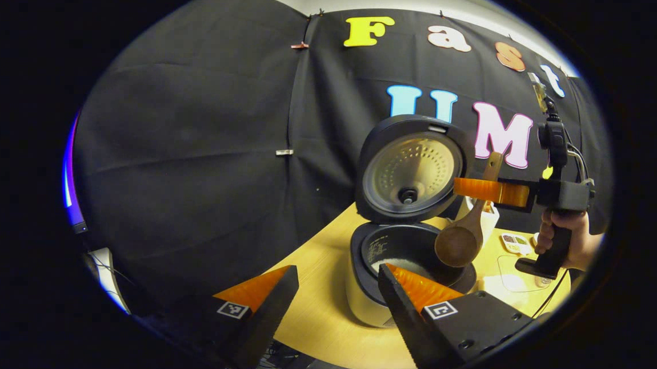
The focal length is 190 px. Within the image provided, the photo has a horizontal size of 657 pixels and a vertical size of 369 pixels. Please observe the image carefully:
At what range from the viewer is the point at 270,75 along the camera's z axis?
2.329 ft

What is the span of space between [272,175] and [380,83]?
29.44 inches

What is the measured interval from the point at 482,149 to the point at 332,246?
0.795 m

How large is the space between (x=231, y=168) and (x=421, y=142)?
27.01 inches

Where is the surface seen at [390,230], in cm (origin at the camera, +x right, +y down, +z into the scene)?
(13.2, 11.2, 36.6)

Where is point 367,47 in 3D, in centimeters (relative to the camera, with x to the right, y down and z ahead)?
(19.5, -84.9, 70.7)

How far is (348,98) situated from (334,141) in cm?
26.3

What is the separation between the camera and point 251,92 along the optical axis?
658mm

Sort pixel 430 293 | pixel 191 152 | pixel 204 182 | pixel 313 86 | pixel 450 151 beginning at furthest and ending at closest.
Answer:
pixel 313 86 > pixel 204 182 > pixel 191 152 > pixel 450 151 > pixel 430 293

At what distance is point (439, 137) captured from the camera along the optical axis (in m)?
0.254

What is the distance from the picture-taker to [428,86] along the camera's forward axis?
2.115 feet

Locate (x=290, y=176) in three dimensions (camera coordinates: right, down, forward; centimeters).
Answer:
(-20.8, -4.9, 98.1)

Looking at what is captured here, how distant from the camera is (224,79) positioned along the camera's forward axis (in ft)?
1.729

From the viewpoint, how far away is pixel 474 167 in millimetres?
634

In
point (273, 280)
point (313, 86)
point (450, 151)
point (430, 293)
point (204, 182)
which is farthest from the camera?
point (313, 86)

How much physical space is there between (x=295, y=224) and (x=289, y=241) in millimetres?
130

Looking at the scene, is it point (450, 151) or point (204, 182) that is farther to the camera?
point (204, 182)

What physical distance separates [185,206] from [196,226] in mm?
101

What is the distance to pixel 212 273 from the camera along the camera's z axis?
1.985ft

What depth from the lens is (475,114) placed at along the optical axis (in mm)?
573

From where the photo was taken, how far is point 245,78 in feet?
1.992

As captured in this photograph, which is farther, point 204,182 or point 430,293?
point 204,182

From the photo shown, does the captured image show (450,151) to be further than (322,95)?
No
